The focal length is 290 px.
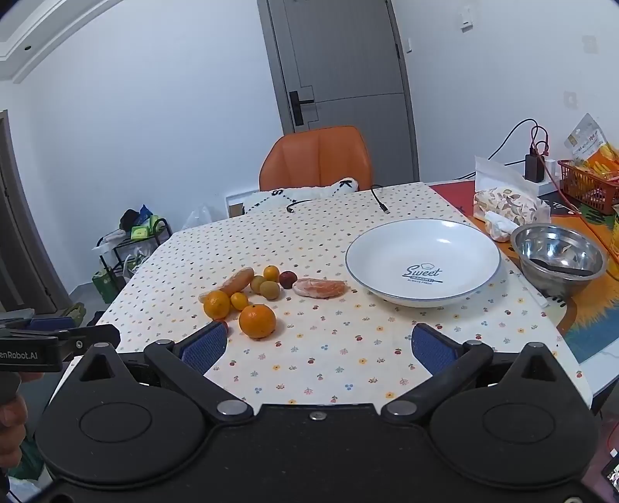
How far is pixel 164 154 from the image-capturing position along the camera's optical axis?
1.739 m

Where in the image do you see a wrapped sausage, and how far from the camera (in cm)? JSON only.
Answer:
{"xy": [236, 282], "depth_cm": 39.6}

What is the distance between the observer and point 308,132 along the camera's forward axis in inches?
45.08

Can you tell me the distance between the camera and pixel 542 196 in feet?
1.759

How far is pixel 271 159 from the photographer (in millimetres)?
1144

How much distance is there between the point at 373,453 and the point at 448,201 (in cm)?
63.6

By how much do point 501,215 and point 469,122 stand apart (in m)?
0.949

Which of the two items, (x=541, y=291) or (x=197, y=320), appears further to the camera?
(x=197, y=320)

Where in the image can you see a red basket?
[588, 189]

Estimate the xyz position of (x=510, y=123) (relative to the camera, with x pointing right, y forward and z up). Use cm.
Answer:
(71.8, 82.2, 49.2)

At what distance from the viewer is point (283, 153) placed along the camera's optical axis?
1.147m

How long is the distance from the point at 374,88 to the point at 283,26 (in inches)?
28.95

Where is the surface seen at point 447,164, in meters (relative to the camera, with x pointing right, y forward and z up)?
(0.725, 1.450, 0.508)

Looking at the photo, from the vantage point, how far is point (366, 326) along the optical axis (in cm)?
31.2

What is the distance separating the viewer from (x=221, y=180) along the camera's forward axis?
187.1 cm

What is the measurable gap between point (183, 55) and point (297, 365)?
2.047 meters

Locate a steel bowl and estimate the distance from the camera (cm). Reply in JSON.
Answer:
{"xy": [559, 255], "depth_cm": 30.2}

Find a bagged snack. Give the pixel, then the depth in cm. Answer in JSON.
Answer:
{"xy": [507, 207], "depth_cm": 41.2}

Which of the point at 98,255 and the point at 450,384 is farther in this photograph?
the point at 98,255

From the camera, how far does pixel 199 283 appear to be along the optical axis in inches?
18.44

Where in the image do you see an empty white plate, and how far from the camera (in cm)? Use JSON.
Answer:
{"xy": [371, 247], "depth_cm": 42.0}

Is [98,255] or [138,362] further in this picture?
[98,255]
